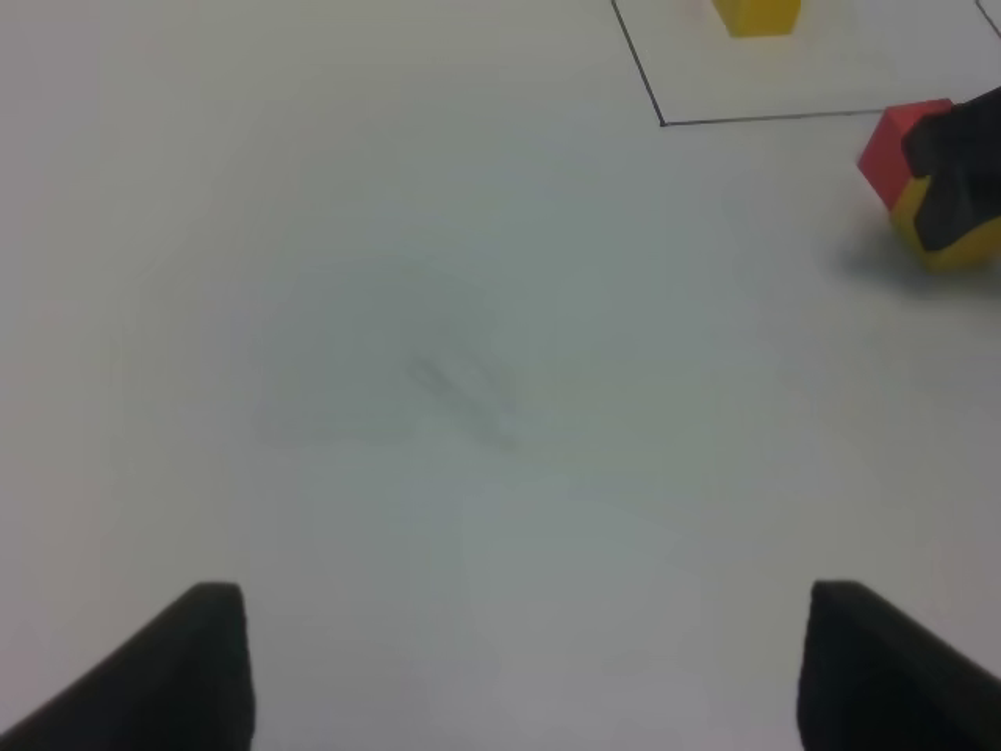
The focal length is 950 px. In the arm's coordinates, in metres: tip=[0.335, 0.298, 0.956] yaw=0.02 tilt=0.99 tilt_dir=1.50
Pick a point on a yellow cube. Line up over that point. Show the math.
Yellow cube: pixel (967, 243)
Spot straight below the gripper: below the image
Offset right in the image ≈ 0.228 m
Offset up in the image ≈ 0.238 m
Image right, in the arm's axes = (cos(yaw), sin(yaw)) = (cos(0.02), sin(0.02)) = (1.000, 0.020)
Image up, in the arm's axes = (-sin(yaw), cos(yaw)) = (-0.020, 1.000)
Move = offset right · image right + offset up · image up = 0.228 · (1.000, 0.020) + 0.238 · (-0.020, 1.000) = (0.223, 0.243) m
Goal = tip + move = (0.335, 0.298) + (0.223, 0.243) = (0.558, 0.541) m
Length of the move = √(0.223² + 0.243²) = 0.330 m
Lined up to begin with (within 0.02 m)? 0.330 ≥ 0.02, so no
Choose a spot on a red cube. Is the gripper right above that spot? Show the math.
Red cube: pixel (895, 146)
Spot straight below the gripper: below the image
Offset right in the image ≈ 0.202 m
Offset up in the image ≈ 0.287 m
Image right, in the arm's axes = (cos(yaw), sin(yaw)) = (cos(0.02), sin(0.02)) = (1.000, 0.020)
Image up, in the arm's axes = (-sin(yaw), cos(yaw)) = (-0.020, 1.000)
Move = offset right · image right + offset up · image up = 0.202 · (1.000, 0.020) + 0.287 · (-0.020, 1.000) = (0.196, 0.291) m
Goal = tip + move = (0.335, 0.298) + (0.196, 0.291) = (0.531, 0.589) m
Length of the move = √(0.196² + 0.291²) = 0.351 m
Lined up (within 0.02 m)? 0.351 ≥ 0.02, so no
